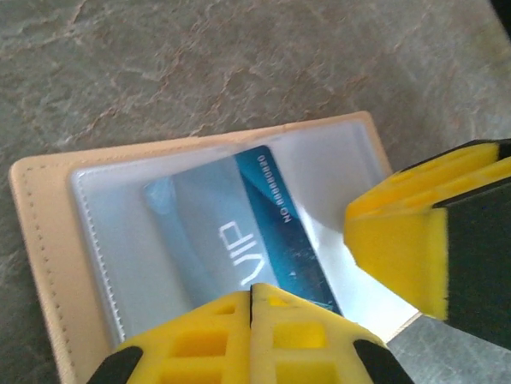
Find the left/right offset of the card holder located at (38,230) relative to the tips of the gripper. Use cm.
6.1 centimetres left.
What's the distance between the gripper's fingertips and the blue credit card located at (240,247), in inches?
1.1 inches.
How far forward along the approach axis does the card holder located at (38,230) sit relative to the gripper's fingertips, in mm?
7 millimetres.
